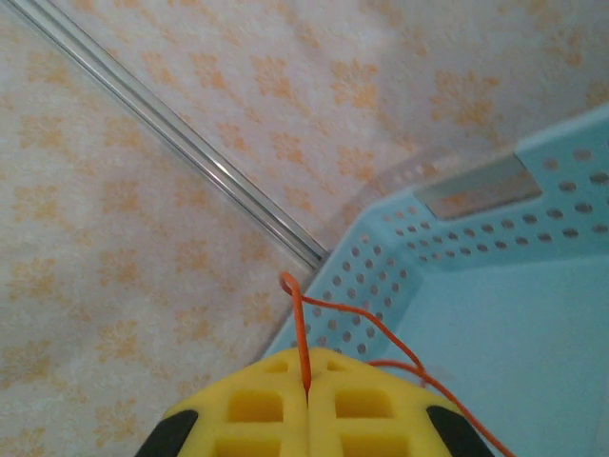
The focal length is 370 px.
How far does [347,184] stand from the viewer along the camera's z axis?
43.5 cm

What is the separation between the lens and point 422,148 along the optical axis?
0.333 meters

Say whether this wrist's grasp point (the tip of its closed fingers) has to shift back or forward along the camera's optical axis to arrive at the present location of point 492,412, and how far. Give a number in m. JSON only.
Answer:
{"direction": "forward", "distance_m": 0.099}

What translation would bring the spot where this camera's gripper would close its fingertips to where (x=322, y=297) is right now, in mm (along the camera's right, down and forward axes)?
(10, 19, 189)

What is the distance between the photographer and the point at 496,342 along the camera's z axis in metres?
0.222

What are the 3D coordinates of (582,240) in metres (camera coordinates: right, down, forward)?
(0.153, 0.008, 0.206)

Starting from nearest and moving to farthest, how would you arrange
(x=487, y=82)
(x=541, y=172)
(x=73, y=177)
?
(x=541, y=172), (x=487, y=82), (x=73, y=177)

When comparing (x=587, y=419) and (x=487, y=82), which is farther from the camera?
(x=487, y=82)

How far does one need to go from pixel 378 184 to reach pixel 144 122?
1.143ft

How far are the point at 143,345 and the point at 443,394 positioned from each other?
0.394 m

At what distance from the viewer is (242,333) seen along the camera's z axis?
1.771ft

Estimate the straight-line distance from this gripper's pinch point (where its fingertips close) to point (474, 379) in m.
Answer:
0.165

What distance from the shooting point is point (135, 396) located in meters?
0.464

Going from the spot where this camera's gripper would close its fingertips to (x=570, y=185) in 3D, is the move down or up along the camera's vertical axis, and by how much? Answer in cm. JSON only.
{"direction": "up", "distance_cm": 5.6}

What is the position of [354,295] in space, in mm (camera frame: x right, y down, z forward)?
(36, 55, 293)

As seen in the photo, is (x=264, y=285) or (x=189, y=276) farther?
(x=264, y=285)

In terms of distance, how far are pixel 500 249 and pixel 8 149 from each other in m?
0.551

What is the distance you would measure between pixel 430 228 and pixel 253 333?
0.357 metres

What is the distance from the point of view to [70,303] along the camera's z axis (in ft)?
1.485

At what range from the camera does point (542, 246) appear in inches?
8.89

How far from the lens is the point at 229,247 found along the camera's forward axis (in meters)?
0.556

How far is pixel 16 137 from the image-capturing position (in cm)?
46.0

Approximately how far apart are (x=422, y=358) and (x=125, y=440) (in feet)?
1.300

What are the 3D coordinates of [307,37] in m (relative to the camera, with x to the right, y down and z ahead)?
(0.000, -0.158, 0.312)

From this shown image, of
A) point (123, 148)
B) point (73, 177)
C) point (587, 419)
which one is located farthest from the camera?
point (123, 148)

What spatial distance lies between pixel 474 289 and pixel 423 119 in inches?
5.63

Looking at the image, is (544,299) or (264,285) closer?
(544,299)
